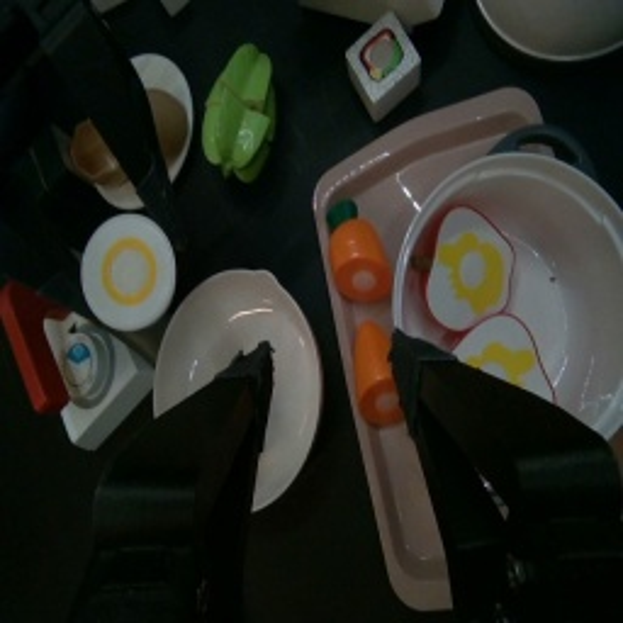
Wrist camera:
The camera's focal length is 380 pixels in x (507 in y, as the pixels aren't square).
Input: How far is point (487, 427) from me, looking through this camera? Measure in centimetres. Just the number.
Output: 8.1
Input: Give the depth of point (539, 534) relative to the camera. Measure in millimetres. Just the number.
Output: 69
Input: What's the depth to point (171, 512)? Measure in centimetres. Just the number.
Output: 7.0
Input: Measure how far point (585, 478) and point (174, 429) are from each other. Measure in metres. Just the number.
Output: 0.084
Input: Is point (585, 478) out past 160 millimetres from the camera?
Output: No
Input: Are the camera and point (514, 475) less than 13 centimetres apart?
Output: Yes
